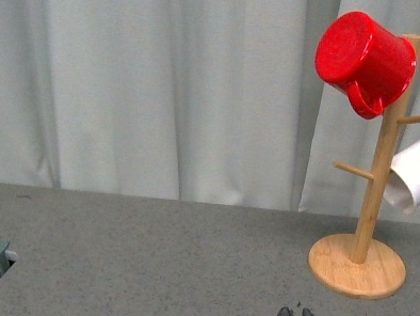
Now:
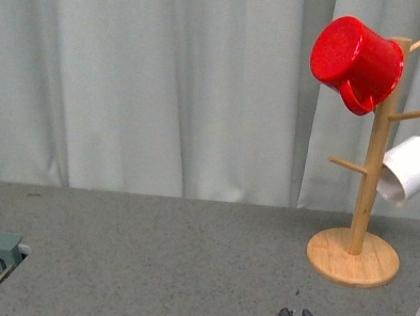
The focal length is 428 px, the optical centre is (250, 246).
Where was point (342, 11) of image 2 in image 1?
[349, 6]
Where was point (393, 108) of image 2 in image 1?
[403, 110]
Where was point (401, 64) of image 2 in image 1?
[413, 64]
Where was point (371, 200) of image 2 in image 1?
[377, 206]
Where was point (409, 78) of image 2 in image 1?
[418, 79]
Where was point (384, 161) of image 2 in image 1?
[392, 166]
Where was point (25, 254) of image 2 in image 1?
[12, 261]
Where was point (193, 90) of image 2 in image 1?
[190, 88]
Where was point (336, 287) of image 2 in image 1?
[339, 299]
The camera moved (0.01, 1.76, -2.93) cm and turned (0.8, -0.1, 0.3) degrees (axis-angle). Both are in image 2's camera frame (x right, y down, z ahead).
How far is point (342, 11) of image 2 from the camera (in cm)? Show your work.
In image 1: (349, 6)
Lens distortion: small
Without the rotation = (349, 6) rotated by (-0.8, 0.1, -0.3) degrees = (348, 13)
Shift in x = 348 - 342 = 6 px, too small to triangulate
Estimated depth ≈ 55.3 cm
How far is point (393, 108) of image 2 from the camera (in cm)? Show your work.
In image 1: (403, 110)
Lens distortion: small
Without the rotation = (403, 110) rotated by (-0.8, 0.1, -0.3) degrees = (402, 116)
Shift in x = 402 - 393 = 9 px, too small to triangulate
Estimated depth ≈ 47.6 cm
